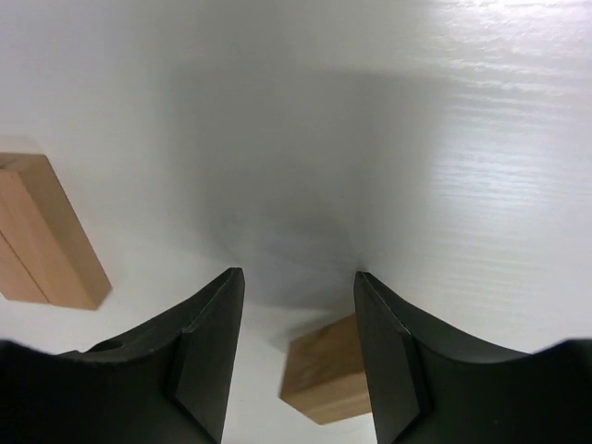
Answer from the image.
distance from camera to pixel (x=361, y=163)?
~4.7 in
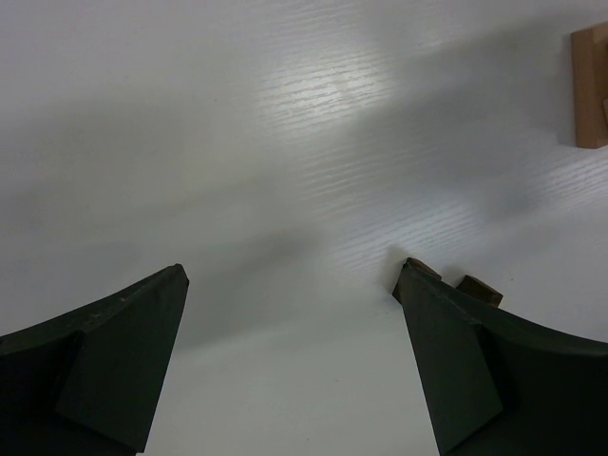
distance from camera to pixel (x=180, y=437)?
~9.8 in
